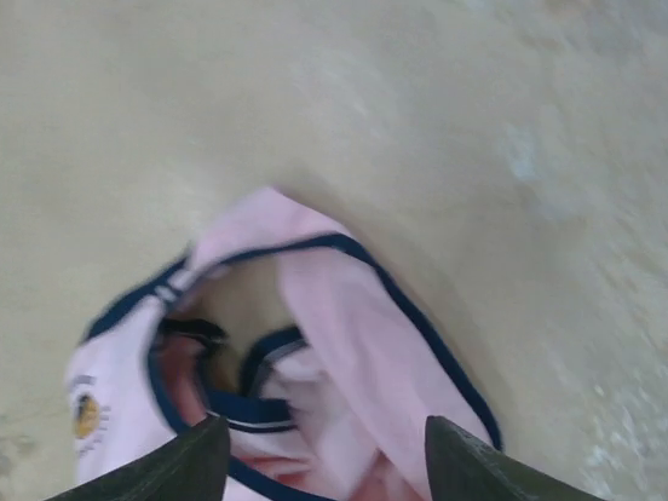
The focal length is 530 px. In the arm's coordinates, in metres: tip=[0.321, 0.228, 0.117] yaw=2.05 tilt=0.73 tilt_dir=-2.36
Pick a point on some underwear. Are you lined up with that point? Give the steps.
Underwear: pixel (352, 374)
Where the gripper would land, going straight down: (371, 372)
Error right in the image ≈ -0.008 m
Error up in the image ≈ 0.001 m
Image right, in the arm's axes = (cos(yaw), sin(yaw)) = (cos(2.05), sin(2.05)) = (-0.461, 0.887)
Image up, in the arm's axes = (-sin(yaw), cos(yaw)) = (-0.887, -0.461)
Move = error right × image right + error up × image up = -0.008 × (-0.461, 0.887) + 0.001 × (-0.887, -0.461) = (0.003, -0.008) m
Target = tip + move = (0.321, 0.228) + (0.003, -0.008) = (0.324, 0.220) m
Distance to move = √(0.003² + (-0.008)²) = 0.009 m
Lined up (within 0.02 m)? 0.009 < 0.02, so yes
